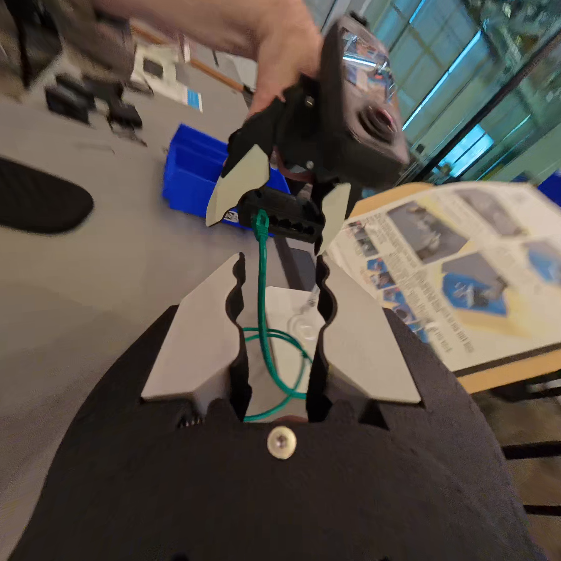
Looking at this photo, what's the depth of the wooden board at (504, 369) (centimetres)?

27.1

Estimate the distance that separates the wooden board at (504, 369) and the blue bin at (194, 178). In centimetres, please.

55.5

Which is farther out, the blue bin at (194, 178) or the plug at (261, 223)?

blue bin

need distance the switch at (282, 217) to the surface at (483, 188)
In centimetres, please.

42.8

